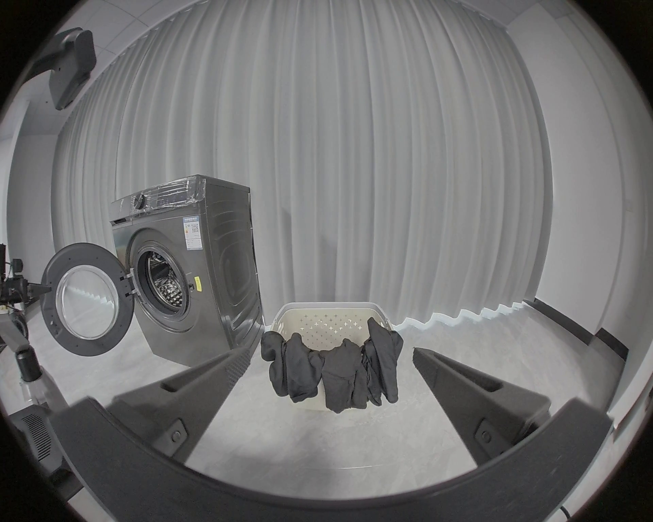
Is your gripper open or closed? It is open.
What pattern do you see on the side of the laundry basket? The basket's side is dotted with many small holes.
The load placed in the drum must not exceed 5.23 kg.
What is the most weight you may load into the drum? The most you may load into the drum is 5.23 kg.
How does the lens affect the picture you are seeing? The picture has a wide fisheye distortion, with curved lines and dark corners.
Looking at this photo, would you say the machine at (204,272) is nearer to the camera than the basket at (327,316)? Reply YES or NO. YES.
